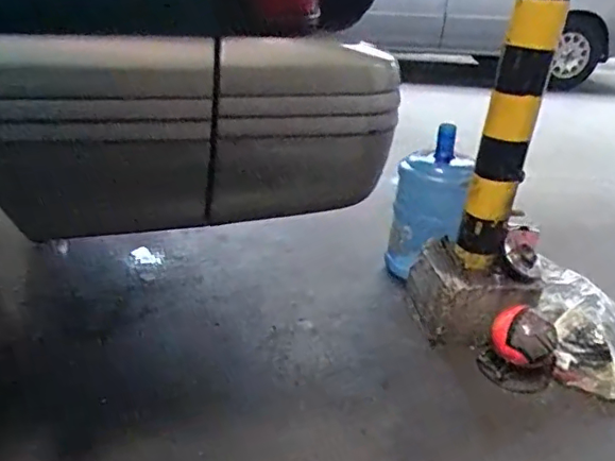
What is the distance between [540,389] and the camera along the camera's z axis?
1.434 metres

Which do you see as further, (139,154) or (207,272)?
(207,272)

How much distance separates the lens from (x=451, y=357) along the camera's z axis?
4.893ft

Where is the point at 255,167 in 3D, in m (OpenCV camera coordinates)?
(-0.076, -0.092, 0.865)

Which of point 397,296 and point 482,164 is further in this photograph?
point 397,296

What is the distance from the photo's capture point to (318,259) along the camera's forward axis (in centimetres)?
194.2

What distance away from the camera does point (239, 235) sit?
6.380 feet

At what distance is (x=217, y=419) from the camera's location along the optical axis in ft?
4.052

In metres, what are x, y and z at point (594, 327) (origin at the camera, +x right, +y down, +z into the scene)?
(0.670, 0.228, 1.427)

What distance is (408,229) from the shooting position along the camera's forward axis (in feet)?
5.737

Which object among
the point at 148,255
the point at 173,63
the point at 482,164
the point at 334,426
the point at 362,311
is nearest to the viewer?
the point at 173,63

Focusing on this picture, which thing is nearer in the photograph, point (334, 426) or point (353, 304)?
point (334, 426)

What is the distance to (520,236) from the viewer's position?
149.4 cm

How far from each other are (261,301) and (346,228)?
52.4 centimetres

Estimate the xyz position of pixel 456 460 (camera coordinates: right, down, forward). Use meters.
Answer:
(0.297, 0.461, 1.208)

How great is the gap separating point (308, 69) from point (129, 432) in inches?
30.45

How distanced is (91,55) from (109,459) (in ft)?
2.544

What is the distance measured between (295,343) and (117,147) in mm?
833

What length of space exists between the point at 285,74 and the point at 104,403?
0.700 meters

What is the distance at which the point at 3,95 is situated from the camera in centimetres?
73.2

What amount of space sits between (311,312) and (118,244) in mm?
676

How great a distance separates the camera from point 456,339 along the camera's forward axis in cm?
148.5

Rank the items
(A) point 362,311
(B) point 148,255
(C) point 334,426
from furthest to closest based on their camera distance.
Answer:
(B) point 148,255 > (A) point 362,311 > (C) point 334,426
